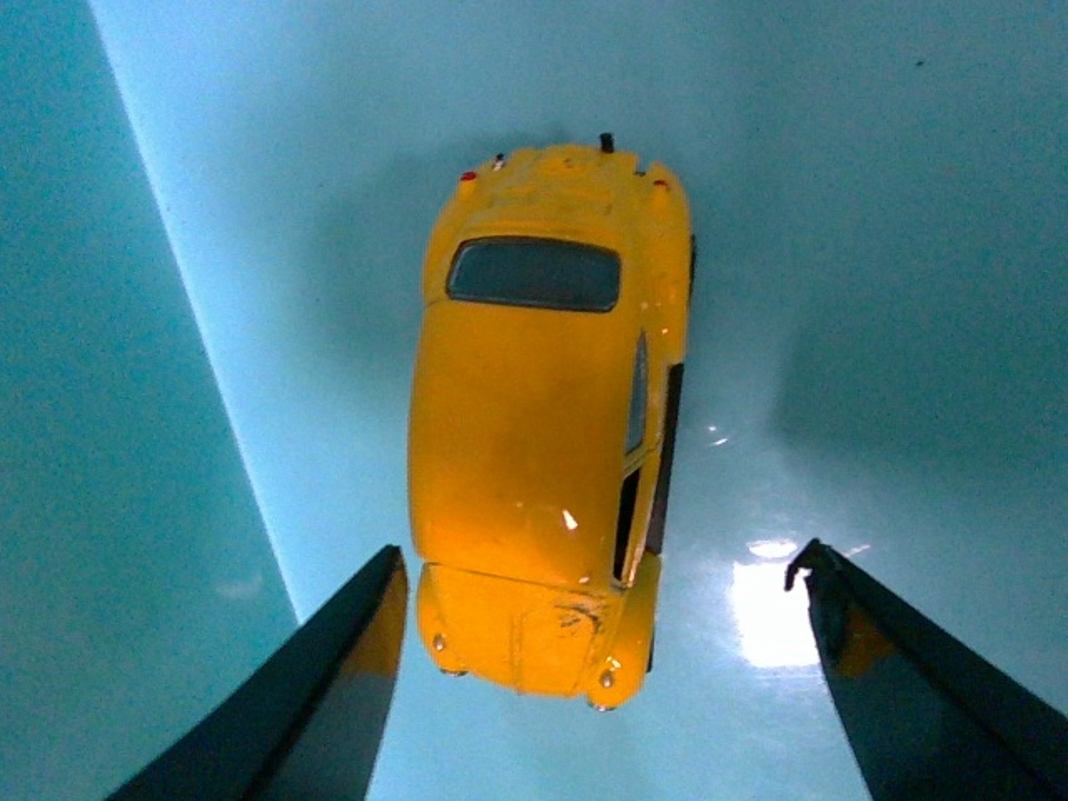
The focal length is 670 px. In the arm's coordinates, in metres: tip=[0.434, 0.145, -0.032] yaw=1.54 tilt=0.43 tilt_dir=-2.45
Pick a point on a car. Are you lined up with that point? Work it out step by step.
Car: at (546, 384)
Spot straight below the gripper: (591, 550)
Gap right in the picture ≈ -0.007 m
Gap up in the picture ≈ 0.026 m
Picture right, in the arm's axes = (cos(yaw), sin(yaw)) = (cos(1.54), sin(1.54)) = (0.031, 1.000)
Picture up, in the arm's axes = (-sin(yaw), cos(yaw)) = (-1.000, 0.031)
Move = gap right · picture right + gap up · picture up = -0.007 · (0.031, 1.000) + 0.026 · (-1.000, 0.031) = (-0.026, -0.006) m
Target = tip + move = (0.434, 0.145) + (-0.026, -0.006) = (0.408, 0.139) m
Length of the move = √((-0.026)² + (-0.006)²) = 0.027 m
Lined up (within 0.02 m)? 0.027 ≥ 0.02, so no
